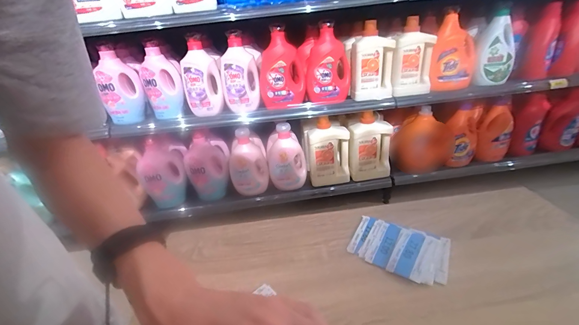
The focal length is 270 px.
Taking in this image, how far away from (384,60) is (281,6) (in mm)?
469

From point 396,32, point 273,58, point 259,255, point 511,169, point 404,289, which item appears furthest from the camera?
point 511,169

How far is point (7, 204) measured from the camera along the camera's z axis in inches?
14.65

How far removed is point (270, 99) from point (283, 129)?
140mm

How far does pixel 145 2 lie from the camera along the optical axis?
90.0 cm

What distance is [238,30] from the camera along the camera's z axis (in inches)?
41.18

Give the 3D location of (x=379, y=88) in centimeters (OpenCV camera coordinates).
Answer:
(39.0, -32.1, 116.7)

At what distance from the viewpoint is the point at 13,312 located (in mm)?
361

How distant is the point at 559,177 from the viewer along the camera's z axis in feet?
5.240

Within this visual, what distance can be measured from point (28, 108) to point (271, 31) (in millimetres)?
941

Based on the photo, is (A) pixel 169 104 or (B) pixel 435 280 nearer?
(B) pixel 435 280

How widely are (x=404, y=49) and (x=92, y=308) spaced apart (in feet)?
3.986

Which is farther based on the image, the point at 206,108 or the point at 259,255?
the point at 206,108

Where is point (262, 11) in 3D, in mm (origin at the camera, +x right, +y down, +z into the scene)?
(-102, -567, 1005)

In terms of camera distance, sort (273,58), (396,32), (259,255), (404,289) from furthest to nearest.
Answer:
(396,32) → (273,58) → (259,255) → (404,289)

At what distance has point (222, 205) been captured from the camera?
127.1 cm

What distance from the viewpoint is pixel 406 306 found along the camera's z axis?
293 millimetres

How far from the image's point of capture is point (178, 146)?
128.5 cm

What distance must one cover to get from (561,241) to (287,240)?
37.1 centimetres

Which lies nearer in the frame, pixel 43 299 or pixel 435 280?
pixel 435 280

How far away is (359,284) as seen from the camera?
1.068ft

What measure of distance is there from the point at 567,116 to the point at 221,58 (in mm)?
1721

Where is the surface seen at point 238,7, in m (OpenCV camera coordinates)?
(-0.184, -0.557, 0.964)
